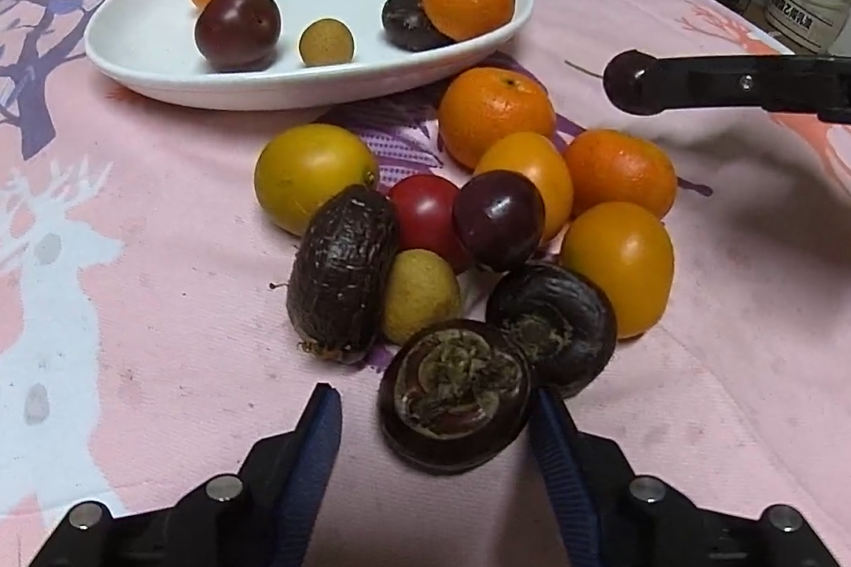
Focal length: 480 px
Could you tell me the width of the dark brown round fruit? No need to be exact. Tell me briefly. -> Close to 38 mm.
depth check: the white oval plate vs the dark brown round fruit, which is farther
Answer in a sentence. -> The white oval plate is farther.
